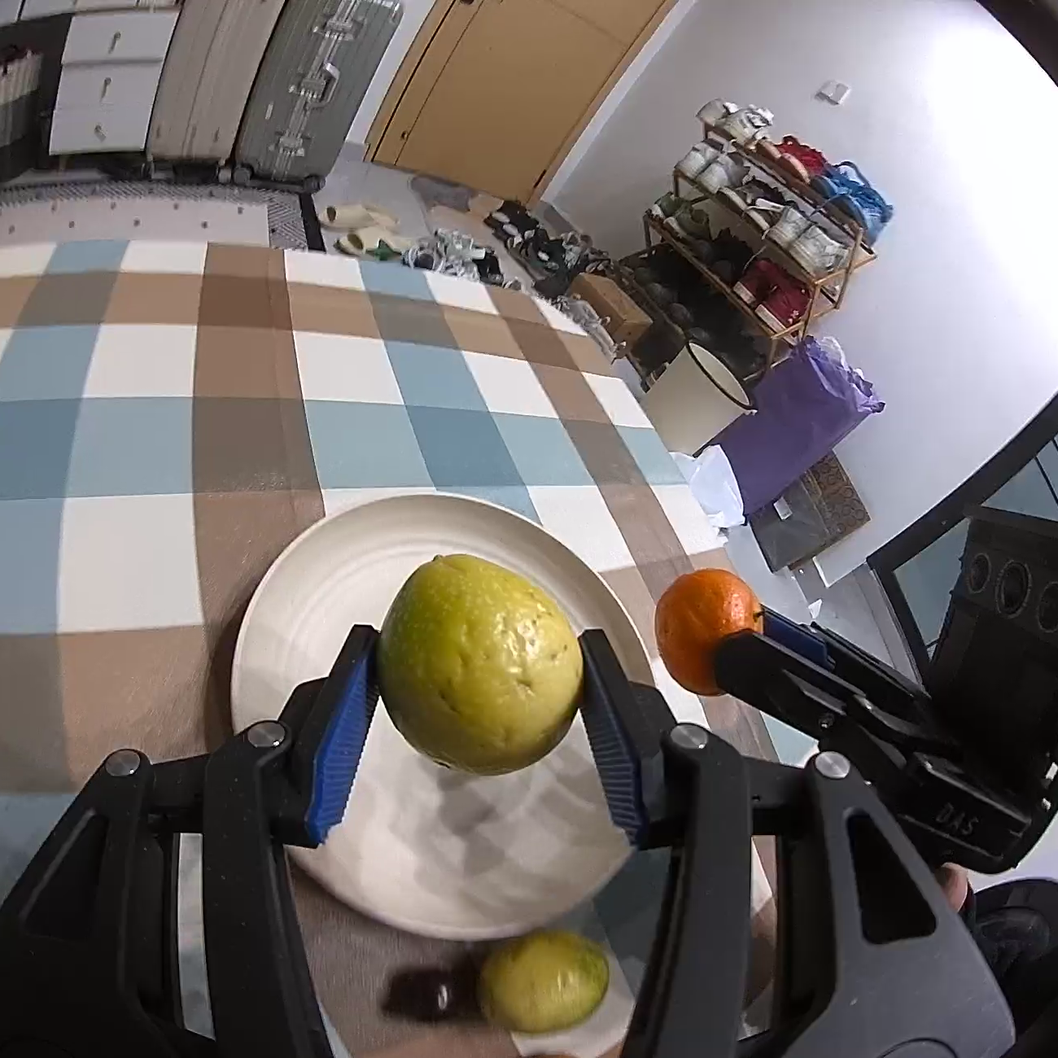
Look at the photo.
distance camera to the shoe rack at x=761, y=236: 133.8 cm
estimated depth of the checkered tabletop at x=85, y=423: 23.2 cm
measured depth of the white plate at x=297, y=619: 23.0 cm
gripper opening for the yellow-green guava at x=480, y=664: 5.1 cm
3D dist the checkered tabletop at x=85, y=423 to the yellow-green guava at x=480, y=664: 28.2 cm
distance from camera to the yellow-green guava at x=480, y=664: 10.7 cm
